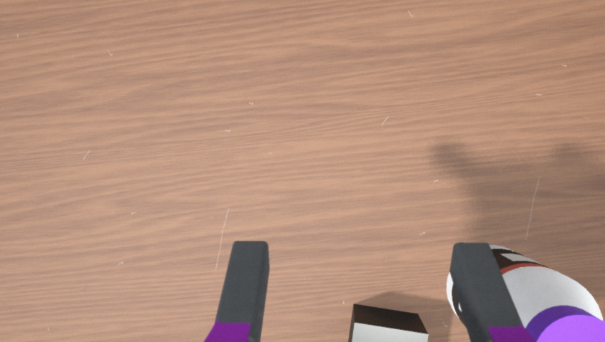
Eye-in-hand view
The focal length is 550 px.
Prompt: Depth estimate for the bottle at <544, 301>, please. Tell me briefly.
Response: 201 mm or so.

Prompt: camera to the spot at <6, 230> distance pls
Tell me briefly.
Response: Close to 315 mm.

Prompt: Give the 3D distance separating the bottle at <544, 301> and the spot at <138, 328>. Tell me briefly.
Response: Estimated: 213 mm.

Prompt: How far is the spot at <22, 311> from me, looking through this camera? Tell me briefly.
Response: 314 mm from the camera.

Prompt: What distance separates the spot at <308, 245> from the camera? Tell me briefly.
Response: Roughly 302 mm.

